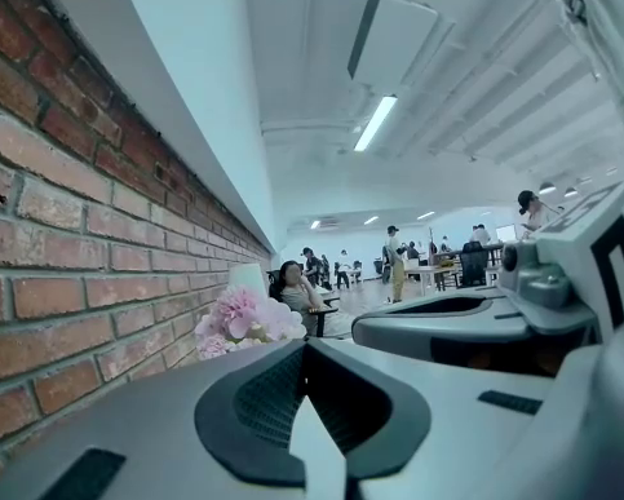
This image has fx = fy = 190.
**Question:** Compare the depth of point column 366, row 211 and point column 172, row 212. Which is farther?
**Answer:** It's point column 366, row 211.

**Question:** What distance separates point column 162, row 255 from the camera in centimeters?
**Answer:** The camera is 40.3cm from point column 162, row 255.

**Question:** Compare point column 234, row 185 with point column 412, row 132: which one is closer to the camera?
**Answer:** The nearer one is point column 234, row 185.

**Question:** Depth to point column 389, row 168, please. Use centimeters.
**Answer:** 362.5cm from the camera.

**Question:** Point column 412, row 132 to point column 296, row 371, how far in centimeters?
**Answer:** My estimate is 412.2cm.

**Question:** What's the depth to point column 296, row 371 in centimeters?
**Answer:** Approximately 9.4cm.

